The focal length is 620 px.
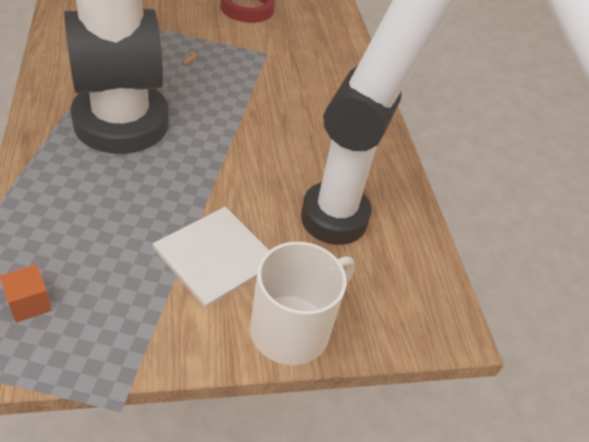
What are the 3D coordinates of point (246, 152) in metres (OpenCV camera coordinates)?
(-0.070, -0.099, 0.891)

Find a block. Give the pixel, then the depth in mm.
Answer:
(26, 293), 644 mm

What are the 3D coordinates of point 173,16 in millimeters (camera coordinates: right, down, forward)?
(-217, -368, 1109)

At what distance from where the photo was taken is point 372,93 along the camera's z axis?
63.6cm

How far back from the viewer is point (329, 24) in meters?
1.159

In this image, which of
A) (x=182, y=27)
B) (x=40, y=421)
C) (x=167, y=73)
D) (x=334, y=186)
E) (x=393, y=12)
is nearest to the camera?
(x=393, y=12)

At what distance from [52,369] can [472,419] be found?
4.425 feet

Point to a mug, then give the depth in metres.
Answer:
(300, 289), 0.715 metres

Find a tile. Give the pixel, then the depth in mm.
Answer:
(213,256), 746 mm

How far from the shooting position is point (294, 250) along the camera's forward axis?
0.664 m

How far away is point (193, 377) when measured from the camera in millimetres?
647

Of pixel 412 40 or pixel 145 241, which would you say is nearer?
pixel 412 40

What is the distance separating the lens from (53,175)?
812 mm

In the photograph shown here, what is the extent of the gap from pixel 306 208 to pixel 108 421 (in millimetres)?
1053

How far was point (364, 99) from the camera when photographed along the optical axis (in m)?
0.636

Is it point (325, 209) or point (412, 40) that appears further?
point (325, 209)

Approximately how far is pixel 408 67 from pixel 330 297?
0.844 ft

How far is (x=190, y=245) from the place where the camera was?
75.2 cm

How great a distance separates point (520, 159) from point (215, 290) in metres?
2.057

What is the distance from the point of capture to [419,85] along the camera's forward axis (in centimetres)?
274.3
